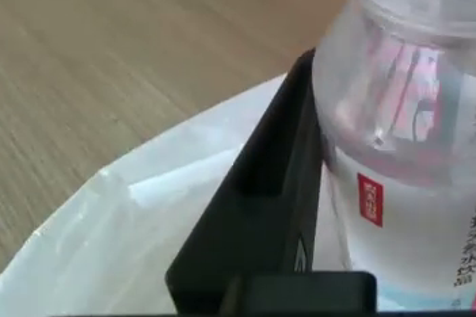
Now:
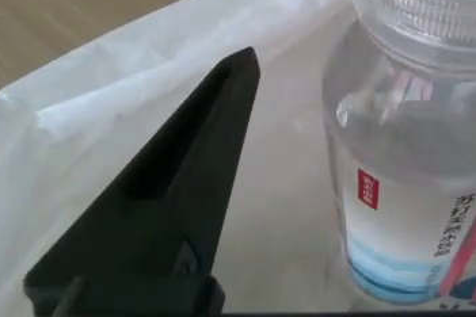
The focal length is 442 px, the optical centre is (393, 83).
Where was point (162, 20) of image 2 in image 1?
[241, 105]
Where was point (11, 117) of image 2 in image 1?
[109, 191]
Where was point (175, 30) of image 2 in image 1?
[252, 113]
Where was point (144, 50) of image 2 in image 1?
[224, 132]
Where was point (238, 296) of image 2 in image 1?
out of view
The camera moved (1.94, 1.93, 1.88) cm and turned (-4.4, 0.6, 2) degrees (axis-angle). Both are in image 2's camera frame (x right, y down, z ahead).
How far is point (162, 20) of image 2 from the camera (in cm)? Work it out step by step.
Match in image 1: (241, 105)
Lens distortion: small
With the camera's turn undone = (241, 105) rotated by (4.4, -0.6, -2) degrees = (236, 76)
Shift in x = 236 - 162 = 74 px
Pixels from centre = 236 - 393 = -157 px
Depth = (focal length · move right - pixels from centre · move ahead) / shift = (442 · 1.94 - (-157) · 1.88) / 74 = (857.48 - (-295.16)) / 74 = 1152.64 / 74 = 15.6 cm
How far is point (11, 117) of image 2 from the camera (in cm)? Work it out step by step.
Match in image 1: (109, 191)
Lens distortion: too large to triangulate
Depth by eye ≈ 13.7 cm
